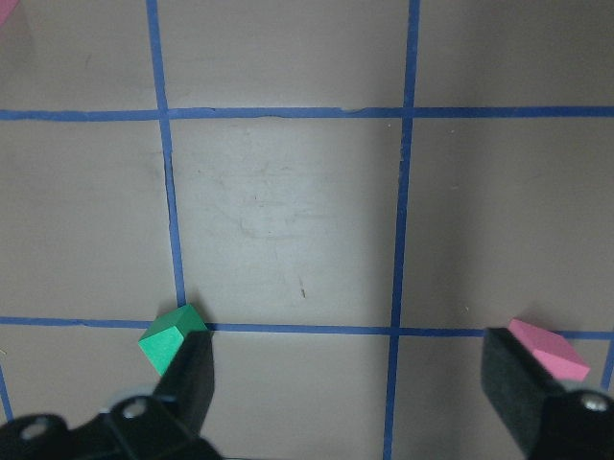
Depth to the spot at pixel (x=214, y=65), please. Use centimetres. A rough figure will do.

The depth is 42 cm.

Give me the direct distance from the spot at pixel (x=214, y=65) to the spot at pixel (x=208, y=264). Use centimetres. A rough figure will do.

20 cm

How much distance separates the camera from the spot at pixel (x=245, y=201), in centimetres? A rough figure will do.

That's 46 cm.

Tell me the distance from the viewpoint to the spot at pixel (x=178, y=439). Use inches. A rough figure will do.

Maybe 3 in.

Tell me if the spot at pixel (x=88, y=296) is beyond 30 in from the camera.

Nope

